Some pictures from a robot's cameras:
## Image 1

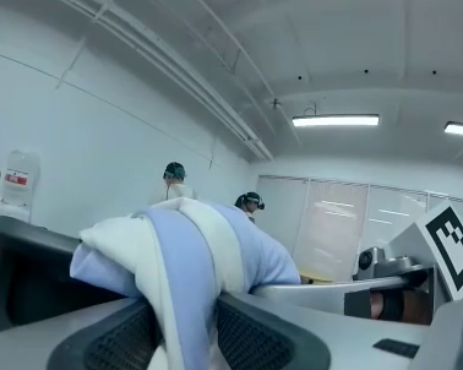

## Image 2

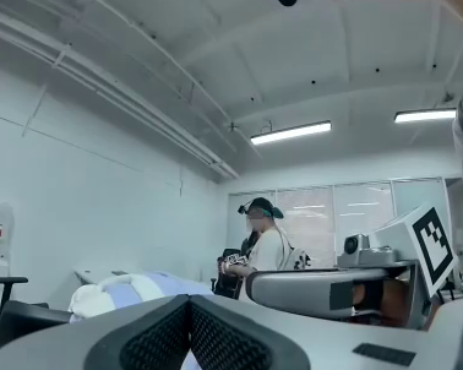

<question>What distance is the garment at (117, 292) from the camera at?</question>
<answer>About 0.13 meters</answer>
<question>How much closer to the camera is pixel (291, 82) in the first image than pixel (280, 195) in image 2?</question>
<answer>0.65 meters</answer>
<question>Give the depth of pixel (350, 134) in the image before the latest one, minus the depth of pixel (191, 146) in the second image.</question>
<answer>0.46 meters</answer>
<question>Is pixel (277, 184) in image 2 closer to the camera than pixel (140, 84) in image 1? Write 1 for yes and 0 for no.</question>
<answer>0</answer>
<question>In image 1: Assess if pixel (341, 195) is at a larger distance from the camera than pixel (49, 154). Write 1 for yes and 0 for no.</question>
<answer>1</answer>
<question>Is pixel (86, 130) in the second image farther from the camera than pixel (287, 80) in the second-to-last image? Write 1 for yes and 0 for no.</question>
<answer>0</answer>
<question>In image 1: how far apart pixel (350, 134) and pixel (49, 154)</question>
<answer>About 4.25 meters</answer>
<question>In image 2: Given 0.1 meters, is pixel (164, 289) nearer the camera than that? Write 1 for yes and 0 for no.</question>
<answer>0</answer>
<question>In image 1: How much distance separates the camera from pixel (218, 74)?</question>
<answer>About 2.73 meters</answer>
